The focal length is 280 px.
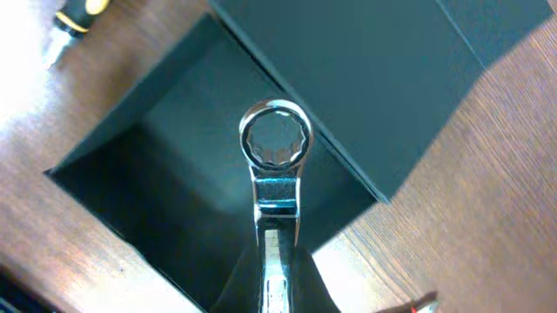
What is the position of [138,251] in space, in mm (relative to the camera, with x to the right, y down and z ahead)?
(-117, 82, 239)

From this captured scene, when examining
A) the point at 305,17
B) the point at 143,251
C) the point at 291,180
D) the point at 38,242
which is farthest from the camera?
the point at 38,242

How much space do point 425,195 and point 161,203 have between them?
11.43 inches

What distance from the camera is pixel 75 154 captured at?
0.230 m

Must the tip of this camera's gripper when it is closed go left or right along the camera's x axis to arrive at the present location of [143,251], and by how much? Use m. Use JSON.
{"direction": "left", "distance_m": 0.114}

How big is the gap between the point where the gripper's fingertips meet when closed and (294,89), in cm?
14.1

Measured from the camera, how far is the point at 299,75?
21.1cm

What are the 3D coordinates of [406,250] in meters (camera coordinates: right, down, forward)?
(0.151, 0.111, 0.326)

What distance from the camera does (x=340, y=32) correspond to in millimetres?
230

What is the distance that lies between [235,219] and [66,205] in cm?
18.7

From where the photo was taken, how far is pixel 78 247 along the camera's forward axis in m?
0.320

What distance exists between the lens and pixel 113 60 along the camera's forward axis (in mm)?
277

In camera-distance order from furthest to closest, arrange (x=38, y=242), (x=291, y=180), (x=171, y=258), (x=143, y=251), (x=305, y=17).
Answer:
(x=38, y=242) → (x=171, y=258) → (x=143, y=251) → (x=305, y=17) → (x=291, y=180)

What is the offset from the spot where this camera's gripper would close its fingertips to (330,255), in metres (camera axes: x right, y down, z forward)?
(0.063, 0.081, 0.231)

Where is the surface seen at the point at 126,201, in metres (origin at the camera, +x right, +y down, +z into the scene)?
(-0.145, 0.044, 0.272)

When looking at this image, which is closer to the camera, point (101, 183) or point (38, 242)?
point (101, 183)

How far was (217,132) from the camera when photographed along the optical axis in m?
0.292

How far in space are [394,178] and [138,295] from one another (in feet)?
1.041

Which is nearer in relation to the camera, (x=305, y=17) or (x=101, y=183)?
(x=305, y=17)

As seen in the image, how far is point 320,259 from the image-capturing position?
1.074ft

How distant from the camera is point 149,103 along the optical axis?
0.873 ft

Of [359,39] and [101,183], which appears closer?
[359,39]

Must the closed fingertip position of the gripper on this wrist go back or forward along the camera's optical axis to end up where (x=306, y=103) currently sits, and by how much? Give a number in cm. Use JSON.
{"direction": "forward", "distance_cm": 11.6}

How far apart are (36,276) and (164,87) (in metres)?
0.280

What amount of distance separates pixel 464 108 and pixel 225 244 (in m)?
0.295

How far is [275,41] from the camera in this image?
207 mm

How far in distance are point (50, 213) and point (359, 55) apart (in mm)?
361
